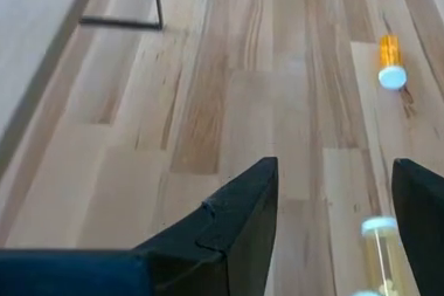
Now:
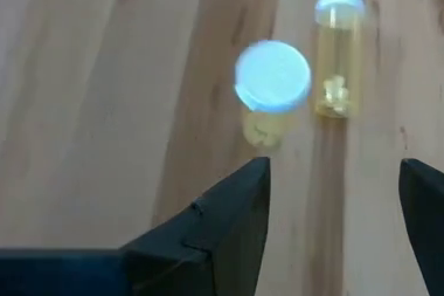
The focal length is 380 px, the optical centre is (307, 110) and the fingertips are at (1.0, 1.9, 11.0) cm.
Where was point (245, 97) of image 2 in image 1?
out of view
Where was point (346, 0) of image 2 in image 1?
[385, 223]
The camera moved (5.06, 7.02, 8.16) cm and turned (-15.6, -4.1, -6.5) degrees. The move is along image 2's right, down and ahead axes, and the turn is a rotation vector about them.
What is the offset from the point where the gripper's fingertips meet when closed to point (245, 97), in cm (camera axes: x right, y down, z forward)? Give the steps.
Same point in image 1: out of view, so can't triangulate
Estimated depth ~ 13.3 cm
Right of the camera = (x - centre x) * depth / focal length = (245 - 307) * 13.3 / 380 = -2.2 cm
Down from the camera = (y - centre y) * depth / focal length = (97 - 110) * 13.3 / 380 = -0.5 cm
Offset = (right, down, depth) - fingertips = (-2.2, -0.5, 13.3) - (1.0, 1.9, 11.0) = (-3.2, -2.4, 2.3) cm
Is that point where the fingertips would close? no
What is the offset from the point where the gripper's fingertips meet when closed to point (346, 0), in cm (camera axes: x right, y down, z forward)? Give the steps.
Same point in image 1: (385, 223)
Lens distortion: small
With the camera's turn undone = (385, 223) rotated by (15.6, 4.1, 6.5) degrees = (402, 127)
Disparity in y = 127 - 0 = 127 px
Pixels from centre = 127 - 110 = 17 px
Depth = (focal length * move down - pixels from centre * move ahead) / disparity = (380 * 7.02 - 17 * 8.16) / 127 = (2667.6 - 138.72) / 127 = 2528.88 / 127 = 19.9 cm
Right of the camera = (x - centre x) * depth / focal length = (346 - 307) * 19.9 / 380 = 2.0 cm
Down from the camera = (y - centre y) * depth / focal length = (0 - 110) * 19.9 / 380 = -5.8 cm
Offset = (right, down, depth) - fingertips = (2.0, -5.8, 19.9) - (1.0, 1.9, 11.0) = (1.0, -7.7, 8.9) cm
Is that point where the fingertips would close? no
